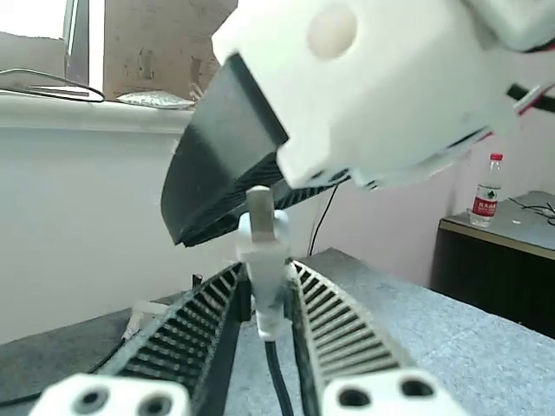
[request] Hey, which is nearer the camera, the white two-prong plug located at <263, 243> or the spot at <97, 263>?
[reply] white two-prong plug located at <263, 243>
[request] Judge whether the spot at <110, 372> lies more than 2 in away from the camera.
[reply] yes
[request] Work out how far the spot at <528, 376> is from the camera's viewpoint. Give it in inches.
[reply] 20.0
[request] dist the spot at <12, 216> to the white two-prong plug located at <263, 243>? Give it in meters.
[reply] 0.441
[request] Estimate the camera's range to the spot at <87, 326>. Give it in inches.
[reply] 20.8
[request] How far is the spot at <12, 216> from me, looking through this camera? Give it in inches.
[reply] 17.4
